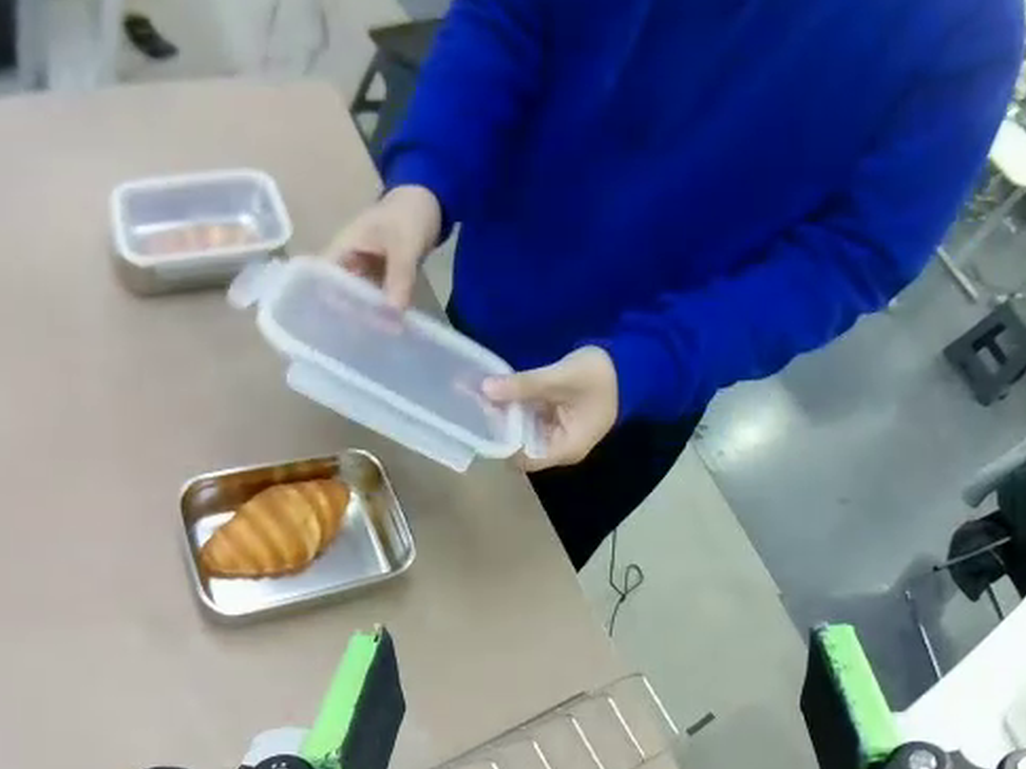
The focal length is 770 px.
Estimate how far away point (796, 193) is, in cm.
58.9
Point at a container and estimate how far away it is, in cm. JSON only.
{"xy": [182, 231], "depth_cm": 76.1}
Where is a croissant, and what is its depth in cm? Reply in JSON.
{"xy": [277, 533], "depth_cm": 60.8}
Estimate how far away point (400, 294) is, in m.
0.57
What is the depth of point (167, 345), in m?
0.71
